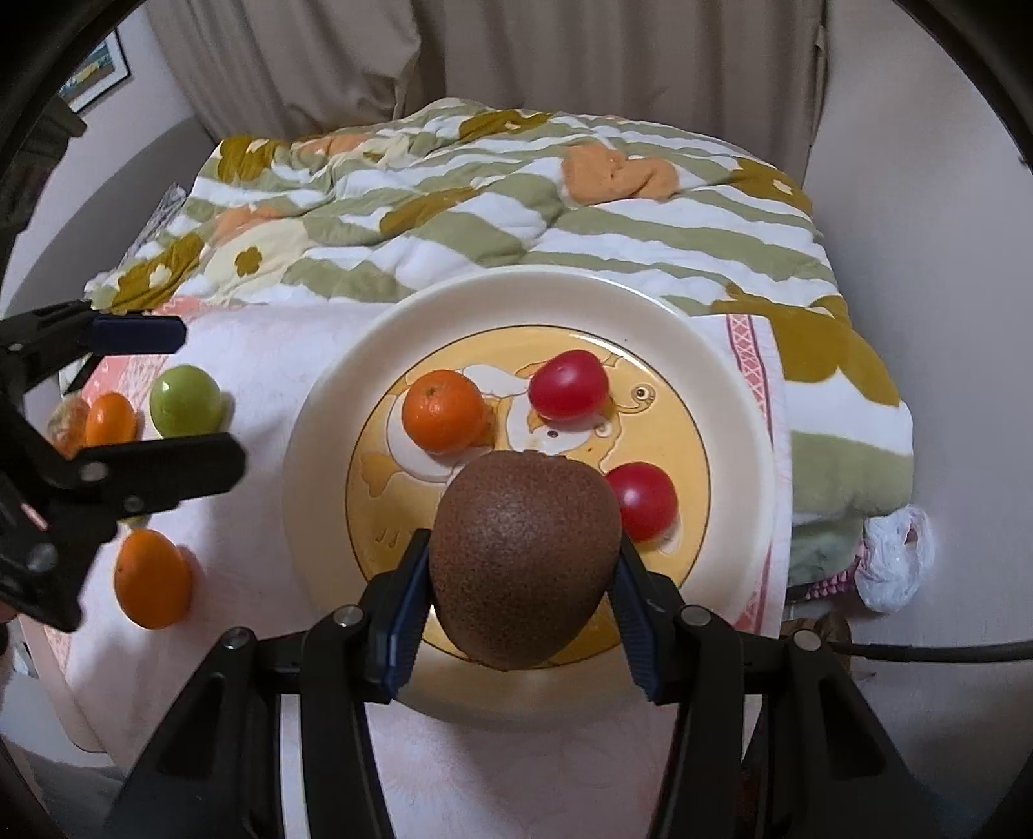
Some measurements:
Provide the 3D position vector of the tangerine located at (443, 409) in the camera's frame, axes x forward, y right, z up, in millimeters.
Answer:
(155, -29, 12)
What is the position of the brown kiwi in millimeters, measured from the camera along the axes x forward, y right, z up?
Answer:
(90, 2, -23)
